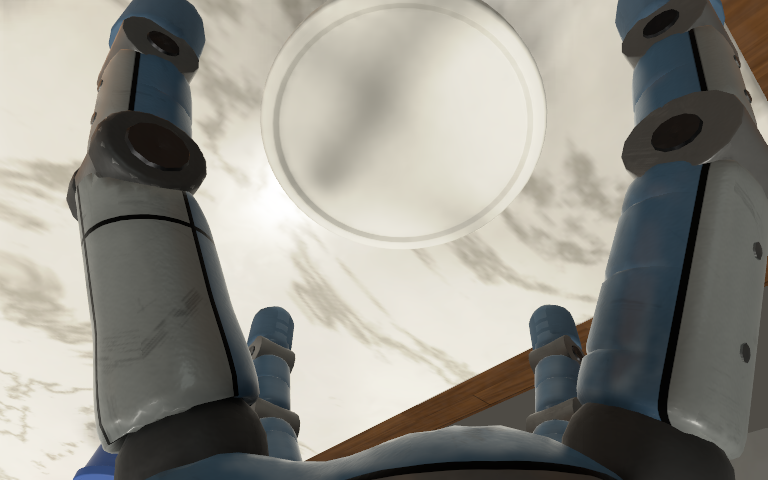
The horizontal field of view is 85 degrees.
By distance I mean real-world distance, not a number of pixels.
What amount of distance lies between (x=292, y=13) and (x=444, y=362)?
30.4 cm

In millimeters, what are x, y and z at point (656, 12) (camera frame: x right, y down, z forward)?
(49, -41, 75)

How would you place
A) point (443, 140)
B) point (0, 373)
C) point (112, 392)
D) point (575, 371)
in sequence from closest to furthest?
1. point (112, 392)
2. point (575, 371)
3. point (443, 140)
4. point (0, 373)

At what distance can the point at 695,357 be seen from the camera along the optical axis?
1.67 inches

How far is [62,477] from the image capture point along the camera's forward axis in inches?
23.80

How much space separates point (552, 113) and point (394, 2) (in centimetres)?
13.3

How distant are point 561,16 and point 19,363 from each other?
0.537 metres

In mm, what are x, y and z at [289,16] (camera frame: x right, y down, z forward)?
(-45, -107, 203)

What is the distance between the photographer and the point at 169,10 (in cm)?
8.3

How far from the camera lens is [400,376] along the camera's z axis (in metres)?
0.404

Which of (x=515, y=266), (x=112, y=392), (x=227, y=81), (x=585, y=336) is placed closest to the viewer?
(x=112, y=392)

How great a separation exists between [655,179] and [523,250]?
0.814 feet

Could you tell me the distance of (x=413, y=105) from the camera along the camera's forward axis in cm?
15.4

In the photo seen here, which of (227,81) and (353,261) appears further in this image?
(353,261)

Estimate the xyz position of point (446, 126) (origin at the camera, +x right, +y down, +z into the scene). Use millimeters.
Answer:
(23, -43, 159)

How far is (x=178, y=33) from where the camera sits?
8.2cm

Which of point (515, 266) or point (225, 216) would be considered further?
point (515, 266)

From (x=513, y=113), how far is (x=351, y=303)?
0.220m

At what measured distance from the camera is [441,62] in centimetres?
14.4

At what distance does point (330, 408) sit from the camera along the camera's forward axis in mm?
449

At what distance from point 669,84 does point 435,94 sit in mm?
95

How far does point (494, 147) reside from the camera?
0.164 m
